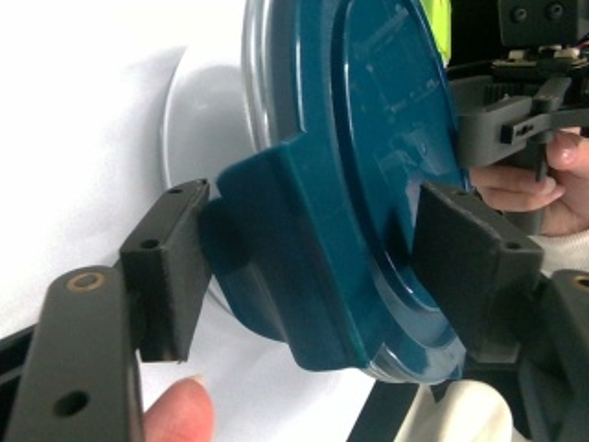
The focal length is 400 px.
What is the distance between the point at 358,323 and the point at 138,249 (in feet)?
0.15

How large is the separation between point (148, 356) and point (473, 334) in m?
0.07

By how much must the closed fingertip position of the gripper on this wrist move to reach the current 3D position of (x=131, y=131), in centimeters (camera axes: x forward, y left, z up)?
(2.2, 5.6, 2.5)

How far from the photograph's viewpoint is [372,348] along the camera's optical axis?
85mm

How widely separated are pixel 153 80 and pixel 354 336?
0.374ft

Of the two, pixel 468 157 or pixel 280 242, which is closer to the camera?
pixel 280 242

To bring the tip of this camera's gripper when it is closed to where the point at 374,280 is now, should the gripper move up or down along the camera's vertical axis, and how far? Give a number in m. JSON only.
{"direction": "down", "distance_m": 0.018}

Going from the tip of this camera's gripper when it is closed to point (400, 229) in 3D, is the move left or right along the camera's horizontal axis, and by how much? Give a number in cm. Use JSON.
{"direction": "right", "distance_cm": 2.5}

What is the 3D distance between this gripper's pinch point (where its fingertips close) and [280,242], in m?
0.03

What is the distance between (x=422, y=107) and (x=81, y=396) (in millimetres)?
136

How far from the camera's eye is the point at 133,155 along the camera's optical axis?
128 millimetres

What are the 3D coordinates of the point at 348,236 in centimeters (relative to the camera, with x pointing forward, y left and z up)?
(8.4, -1.1, -0.3)

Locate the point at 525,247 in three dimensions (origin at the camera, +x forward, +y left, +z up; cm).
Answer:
(7.5, -4.3, -0.5)

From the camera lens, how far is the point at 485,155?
6.83 inches

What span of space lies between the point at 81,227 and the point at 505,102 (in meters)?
0.18

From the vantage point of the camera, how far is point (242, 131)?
17.4 centimetres

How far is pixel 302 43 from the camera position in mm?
81

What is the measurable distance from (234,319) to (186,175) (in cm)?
5.5

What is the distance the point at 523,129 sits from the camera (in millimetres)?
178

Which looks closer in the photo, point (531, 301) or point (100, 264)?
point (531, 301)

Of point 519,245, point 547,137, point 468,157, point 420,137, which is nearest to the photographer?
point 519,245

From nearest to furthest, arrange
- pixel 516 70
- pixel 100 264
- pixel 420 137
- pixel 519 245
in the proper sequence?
pixel 519 245, pixel 100 264, pixel 420 137, pixel 516 70

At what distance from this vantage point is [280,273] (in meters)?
0.08

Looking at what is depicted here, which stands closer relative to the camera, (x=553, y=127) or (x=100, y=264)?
(x=100, y=264)

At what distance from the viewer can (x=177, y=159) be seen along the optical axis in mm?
142

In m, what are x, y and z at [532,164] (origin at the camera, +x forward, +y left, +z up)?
(0.222, -0.132, 0.031)

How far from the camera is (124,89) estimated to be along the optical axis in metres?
0.13
